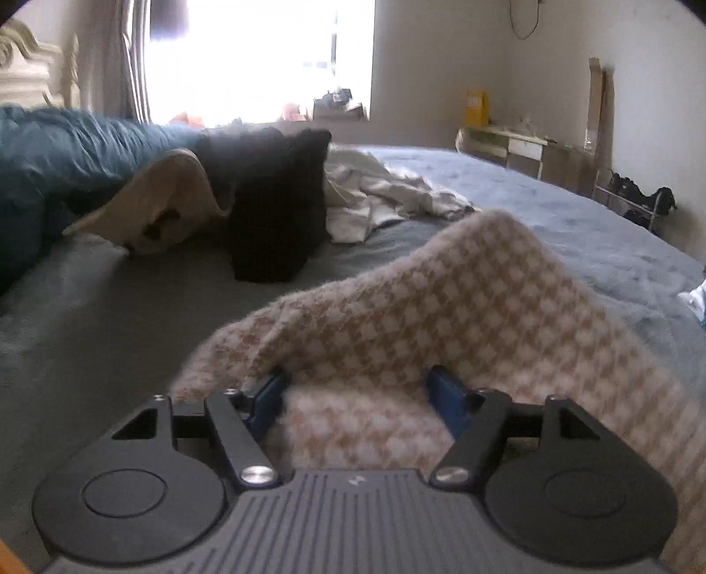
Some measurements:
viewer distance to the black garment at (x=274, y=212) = 37.2cm
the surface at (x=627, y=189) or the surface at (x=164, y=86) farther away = the surface at (x=164, y=86)
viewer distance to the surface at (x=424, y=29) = 176.1cm
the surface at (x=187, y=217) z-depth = 36.5cm
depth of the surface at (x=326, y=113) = 201.5cm
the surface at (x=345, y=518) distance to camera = 5.1cm
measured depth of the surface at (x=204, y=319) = 27.9cm
